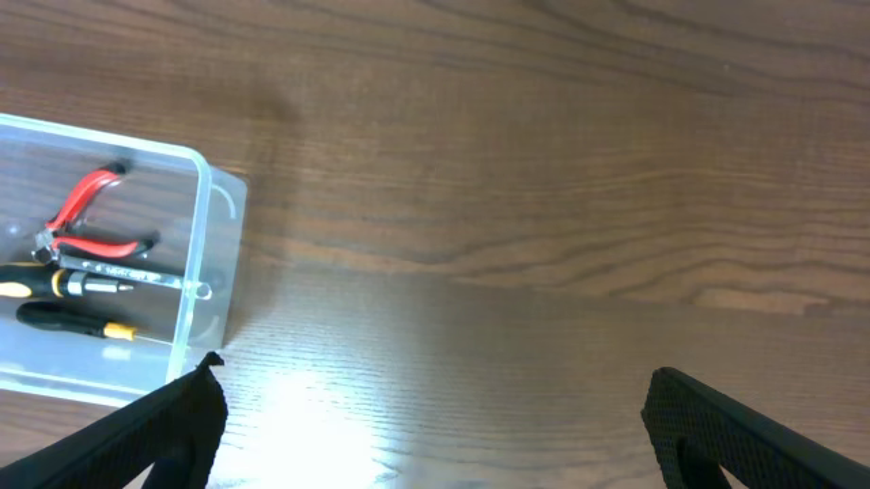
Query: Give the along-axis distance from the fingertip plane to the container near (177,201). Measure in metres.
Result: 0.305 metres
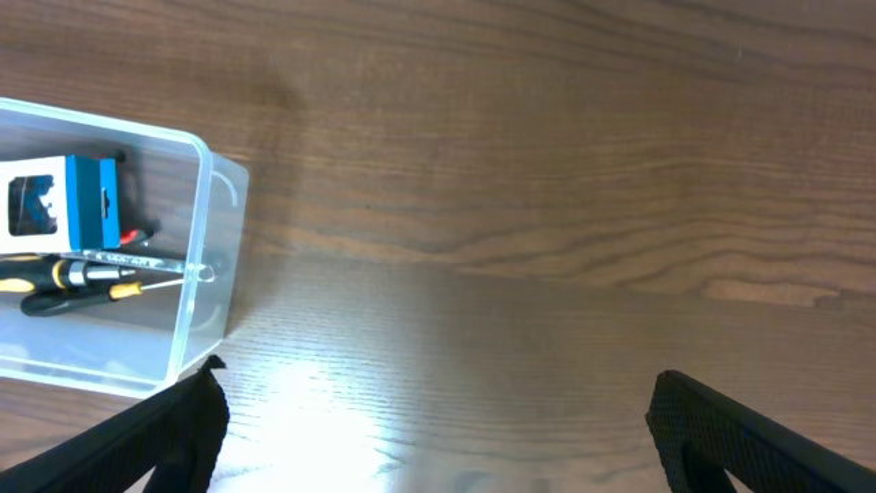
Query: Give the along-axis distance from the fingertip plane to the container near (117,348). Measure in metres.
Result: 0.251 metres
